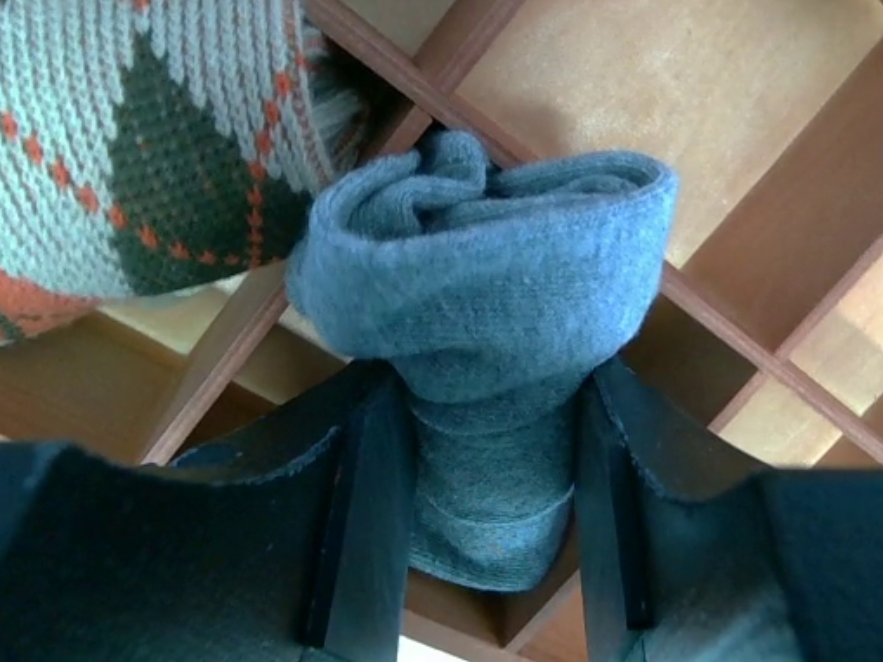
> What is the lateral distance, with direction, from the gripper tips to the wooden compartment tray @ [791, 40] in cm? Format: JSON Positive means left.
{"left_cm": -6.5}
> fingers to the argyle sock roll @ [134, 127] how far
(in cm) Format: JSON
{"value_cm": 8.3}
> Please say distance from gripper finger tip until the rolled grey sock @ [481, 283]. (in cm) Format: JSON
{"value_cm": 5.7}
